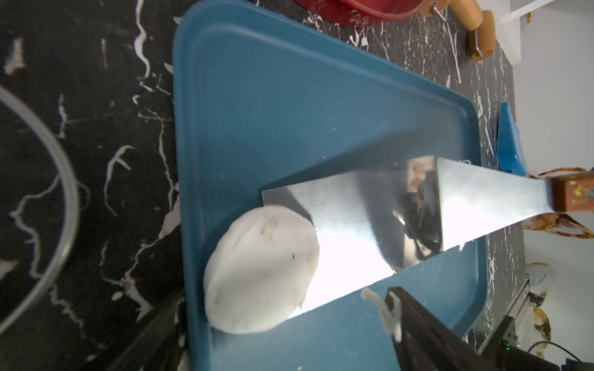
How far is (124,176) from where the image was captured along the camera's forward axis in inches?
3.37

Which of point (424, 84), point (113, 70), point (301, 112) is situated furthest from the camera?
point (424, 84)

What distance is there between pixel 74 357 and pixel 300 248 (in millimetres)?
95

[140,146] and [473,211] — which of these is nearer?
[140,146]

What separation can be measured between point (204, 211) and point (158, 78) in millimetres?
59

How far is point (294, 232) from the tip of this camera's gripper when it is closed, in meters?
0.029

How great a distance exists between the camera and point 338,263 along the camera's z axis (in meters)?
0.129

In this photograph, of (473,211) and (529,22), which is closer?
(473,211)

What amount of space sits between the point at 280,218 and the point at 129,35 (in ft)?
0.328

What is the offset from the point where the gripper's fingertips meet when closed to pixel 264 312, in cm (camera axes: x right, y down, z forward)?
(-1.2, 0.8, 0.3)

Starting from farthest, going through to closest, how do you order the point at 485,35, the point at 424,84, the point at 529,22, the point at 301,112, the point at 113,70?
1. the point at 529,22
2. the point at 485,35
3. the point at 424,84
4. the point at 301,112
5. the point at 113,70

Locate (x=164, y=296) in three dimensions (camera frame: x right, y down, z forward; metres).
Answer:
(-0.056, 0.048, 0.092)

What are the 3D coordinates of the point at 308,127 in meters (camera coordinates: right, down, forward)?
(0.011, -0.032, 0.133)

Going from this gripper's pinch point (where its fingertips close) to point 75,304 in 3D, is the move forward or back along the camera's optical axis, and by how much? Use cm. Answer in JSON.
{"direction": "back", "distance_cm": 1.8}

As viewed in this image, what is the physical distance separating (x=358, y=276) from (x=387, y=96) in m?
0.143

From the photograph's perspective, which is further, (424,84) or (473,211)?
(424,84)

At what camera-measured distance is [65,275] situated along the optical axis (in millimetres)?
75

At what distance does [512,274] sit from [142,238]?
61.9 centimetres

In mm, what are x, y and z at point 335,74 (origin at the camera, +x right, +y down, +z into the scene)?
(32, -72, 148)

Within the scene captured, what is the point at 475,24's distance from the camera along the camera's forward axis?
28.3cm

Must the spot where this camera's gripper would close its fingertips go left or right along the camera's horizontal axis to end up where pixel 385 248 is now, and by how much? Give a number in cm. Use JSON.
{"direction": "right", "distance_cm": 6.4}

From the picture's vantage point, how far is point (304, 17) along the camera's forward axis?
0.466 feet

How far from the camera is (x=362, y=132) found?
16.2cm

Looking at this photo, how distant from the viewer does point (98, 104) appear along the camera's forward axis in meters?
0.082

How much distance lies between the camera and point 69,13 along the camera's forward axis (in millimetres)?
78

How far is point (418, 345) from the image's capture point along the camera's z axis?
0.262 feet

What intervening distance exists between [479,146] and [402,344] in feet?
1.043
